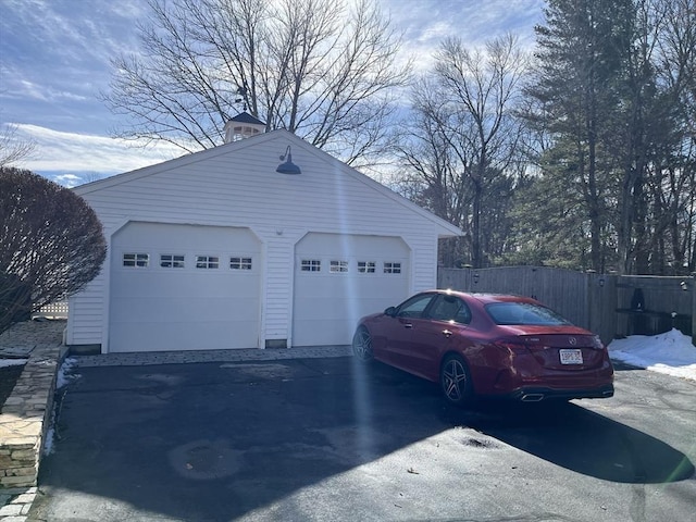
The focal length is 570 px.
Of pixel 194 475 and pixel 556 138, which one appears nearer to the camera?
pixel 194 475

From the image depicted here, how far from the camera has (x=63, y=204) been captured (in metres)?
6.50

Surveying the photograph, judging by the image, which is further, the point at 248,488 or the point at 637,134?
the point at 637,134

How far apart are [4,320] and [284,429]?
346cm

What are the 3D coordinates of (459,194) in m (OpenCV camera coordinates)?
(6.78, -4.07, 34.88)

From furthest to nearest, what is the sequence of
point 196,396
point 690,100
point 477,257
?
point 477,257
point 690,100
point 196,396

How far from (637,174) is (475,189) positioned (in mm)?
13008

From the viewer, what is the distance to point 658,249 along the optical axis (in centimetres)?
2139

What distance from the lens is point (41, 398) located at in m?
5.60

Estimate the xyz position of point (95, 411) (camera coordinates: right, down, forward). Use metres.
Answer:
(-2.77, 1.65, 6.29)

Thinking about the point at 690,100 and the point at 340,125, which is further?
the point at 340,125

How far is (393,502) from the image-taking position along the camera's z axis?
413cm

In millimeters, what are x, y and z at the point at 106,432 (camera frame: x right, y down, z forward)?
(-2355, 1667, 5578)

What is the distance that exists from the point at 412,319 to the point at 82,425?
4360 millimetres

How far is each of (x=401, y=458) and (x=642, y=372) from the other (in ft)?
21.5

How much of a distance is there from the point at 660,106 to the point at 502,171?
14478 mm

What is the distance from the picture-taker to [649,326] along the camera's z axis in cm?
1227

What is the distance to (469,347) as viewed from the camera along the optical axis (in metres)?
6.64

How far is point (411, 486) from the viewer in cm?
444

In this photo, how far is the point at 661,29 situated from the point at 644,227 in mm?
6756

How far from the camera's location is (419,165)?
3522 centimetres

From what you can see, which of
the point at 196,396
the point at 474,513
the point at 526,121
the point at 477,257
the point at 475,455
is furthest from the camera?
the point at 477,257

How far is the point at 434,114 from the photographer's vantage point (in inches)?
1276
